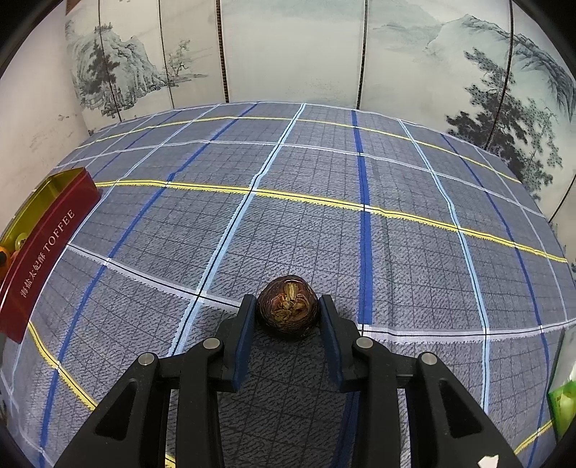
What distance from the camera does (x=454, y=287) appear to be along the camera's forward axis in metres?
0.132

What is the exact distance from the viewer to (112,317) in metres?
0.119

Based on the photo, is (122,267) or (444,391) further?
(122,267)

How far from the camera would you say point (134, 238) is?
16.7 cm

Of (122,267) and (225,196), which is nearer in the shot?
(122,267)

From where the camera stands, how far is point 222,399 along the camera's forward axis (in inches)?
3.69

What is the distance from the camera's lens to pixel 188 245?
0.161 meters

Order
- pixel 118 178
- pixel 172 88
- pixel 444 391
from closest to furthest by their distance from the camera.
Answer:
pixel 444 391 < pixel 118 178 < pixel 172 88

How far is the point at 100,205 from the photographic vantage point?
0.206 m

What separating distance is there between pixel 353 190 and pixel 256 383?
0.593 feet

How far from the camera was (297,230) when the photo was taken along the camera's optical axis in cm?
16.9

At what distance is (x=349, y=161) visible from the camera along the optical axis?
0.240m

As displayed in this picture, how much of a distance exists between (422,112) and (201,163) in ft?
2.382

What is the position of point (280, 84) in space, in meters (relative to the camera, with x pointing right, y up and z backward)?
(-0.020, 0.575, -0.644)

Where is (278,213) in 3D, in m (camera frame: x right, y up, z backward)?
(-0.007, 0.025, -0.182)

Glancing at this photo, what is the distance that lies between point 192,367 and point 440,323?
0.478 feet

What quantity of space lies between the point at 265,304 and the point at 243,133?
10.98 inches

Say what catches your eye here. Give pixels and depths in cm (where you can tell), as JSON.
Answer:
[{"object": "dark brown wrinkled fruit", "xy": [288, 314], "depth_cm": 10.6}, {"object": "blue plaid cloth", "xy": [324, 216], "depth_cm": 17.9}, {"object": "painted folding screen", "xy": [288, 54], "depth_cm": 54.8}, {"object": "green packet", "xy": [564, 404]}]
